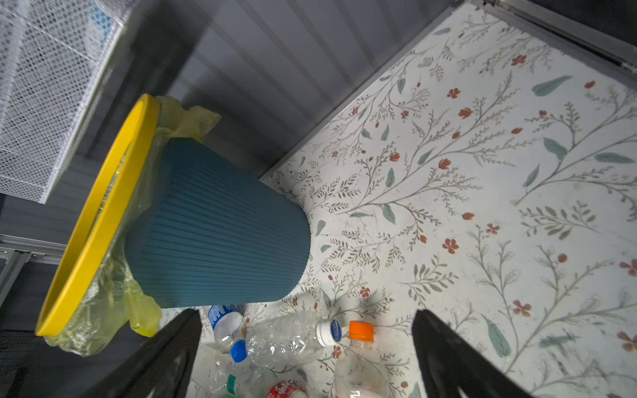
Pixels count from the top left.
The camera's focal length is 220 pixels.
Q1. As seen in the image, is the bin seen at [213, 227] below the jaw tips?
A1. no

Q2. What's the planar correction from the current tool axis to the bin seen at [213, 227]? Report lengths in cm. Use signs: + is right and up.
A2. (-11.0, -6.7)

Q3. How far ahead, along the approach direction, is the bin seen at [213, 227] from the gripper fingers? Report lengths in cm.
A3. 16.3

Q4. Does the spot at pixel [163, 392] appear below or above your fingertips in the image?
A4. below

